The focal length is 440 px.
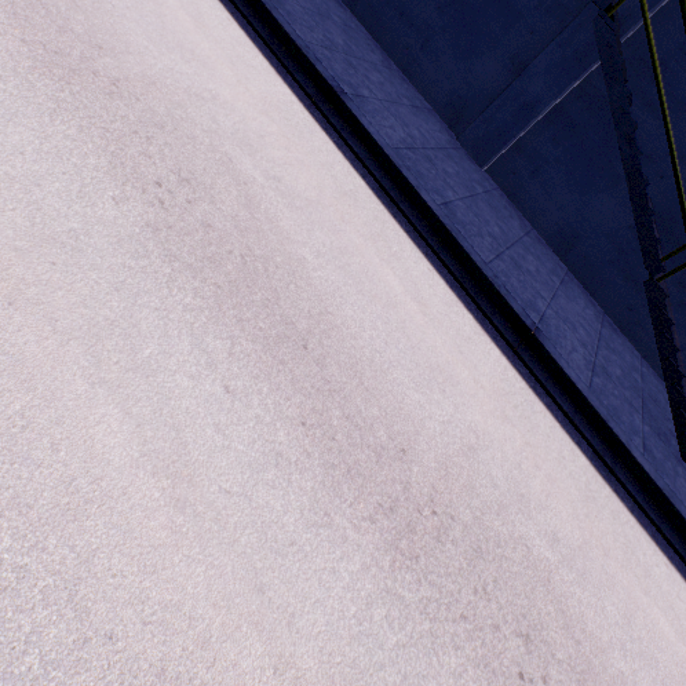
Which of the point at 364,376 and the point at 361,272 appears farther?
the point at 361,272

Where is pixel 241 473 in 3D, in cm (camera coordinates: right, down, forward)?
(-67, 85, 299)

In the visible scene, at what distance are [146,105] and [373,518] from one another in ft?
14.5

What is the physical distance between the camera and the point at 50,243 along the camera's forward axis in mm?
2934

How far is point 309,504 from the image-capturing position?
3185mm

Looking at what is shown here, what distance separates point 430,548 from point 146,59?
5.68 metres

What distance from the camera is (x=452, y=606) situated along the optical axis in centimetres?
352

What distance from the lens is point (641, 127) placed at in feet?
28.0

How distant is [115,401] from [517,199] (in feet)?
32.8

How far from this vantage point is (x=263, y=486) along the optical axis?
3036 millimetres

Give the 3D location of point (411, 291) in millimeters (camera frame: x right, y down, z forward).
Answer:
(876, -680, 5648)

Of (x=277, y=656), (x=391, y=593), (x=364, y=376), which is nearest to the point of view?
(x=277, y=656)

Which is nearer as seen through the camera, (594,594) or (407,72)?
(594,594)

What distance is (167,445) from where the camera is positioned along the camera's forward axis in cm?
277

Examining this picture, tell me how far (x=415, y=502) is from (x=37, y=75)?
485cm

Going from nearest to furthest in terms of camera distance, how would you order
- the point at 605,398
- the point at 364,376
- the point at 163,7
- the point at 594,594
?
the point at 364,376 → the point at 594,594 → the point at 163,7 → the point at 605,398

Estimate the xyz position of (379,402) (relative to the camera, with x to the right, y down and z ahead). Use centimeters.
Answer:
(34, 55, 418)

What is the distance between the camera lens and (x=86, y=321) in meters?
2.83

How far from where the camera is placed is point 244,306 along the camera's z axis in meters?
3.74

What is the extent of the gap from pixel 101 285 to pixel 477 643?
380 centimetres

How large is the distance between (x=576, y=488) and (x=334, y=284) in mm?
3978

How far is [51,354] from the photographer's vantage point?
2.61 metres

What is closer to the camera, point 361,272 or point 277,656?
point 277,656
